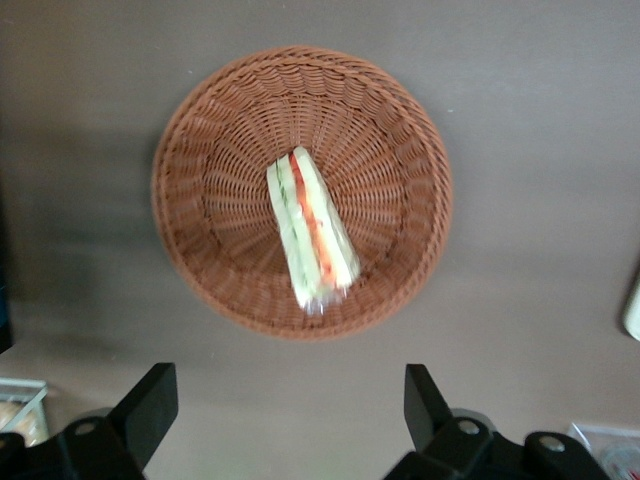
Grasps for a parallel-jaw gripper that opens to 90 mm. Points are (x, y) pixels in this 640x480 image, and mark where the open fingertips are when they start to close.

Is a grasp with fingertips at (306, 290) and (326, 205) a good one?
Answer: No

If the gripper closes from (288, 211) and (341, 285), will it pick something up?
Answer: No

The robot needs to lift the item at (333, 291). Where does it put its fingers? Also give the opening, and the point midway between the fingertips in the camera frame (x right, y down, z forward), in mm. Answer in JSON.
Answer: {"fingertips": [[270, 257], [354, 226]], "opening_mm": 82, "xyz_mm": [-10, -3, 351]}

